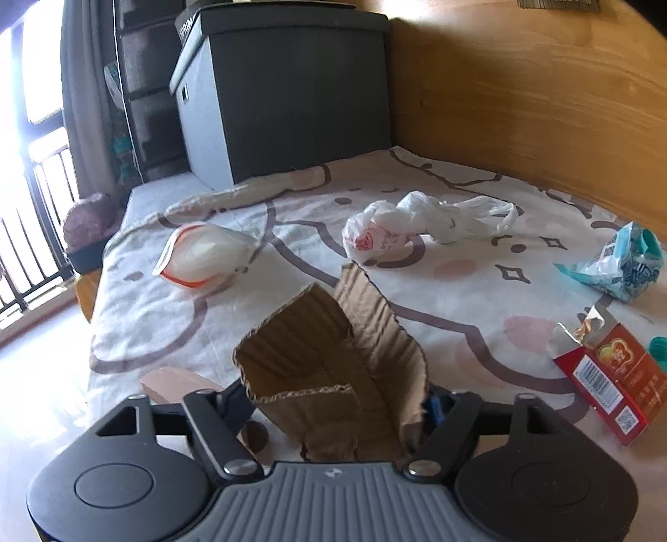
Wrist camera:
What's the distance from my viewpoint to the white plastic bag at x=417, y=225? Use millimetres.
About 264 millimetres.

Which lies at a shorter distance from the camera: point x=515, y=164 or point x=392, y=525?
Point x=392, y=525.

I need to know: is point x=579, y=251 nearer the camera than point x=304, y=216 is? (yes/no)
Yes.

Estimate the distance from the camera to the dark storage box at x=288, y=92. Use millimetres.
About 434 millimetres.

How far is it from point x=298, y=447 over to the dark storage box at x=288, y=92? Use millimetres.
About 524 millimetres.

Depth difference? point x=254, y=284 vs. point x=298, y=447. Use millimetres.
About 126 millimetres.

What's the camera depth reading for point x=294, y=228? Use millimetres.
About 351 millimetres.

